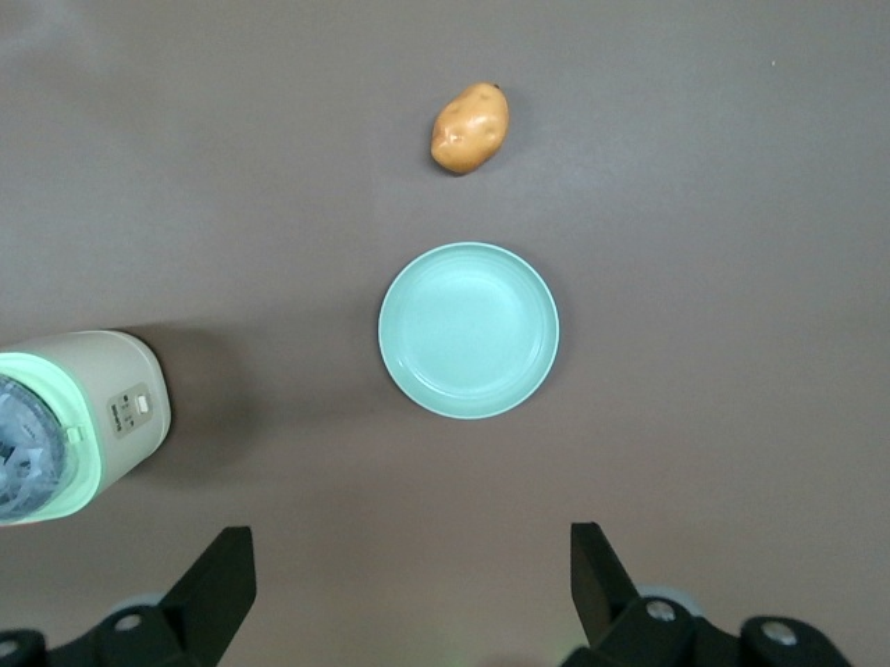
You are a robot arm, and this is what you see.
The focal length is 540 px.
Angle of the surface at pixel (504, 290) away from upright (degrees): 84
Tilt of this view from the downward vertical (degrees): 11
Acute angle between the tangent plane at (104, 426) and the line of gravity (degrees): 5
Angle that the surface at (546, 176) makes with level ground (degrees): 0
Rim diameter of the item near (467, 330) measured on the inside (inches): 7.2
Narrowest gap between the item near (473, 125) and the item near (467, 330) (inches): 2.9
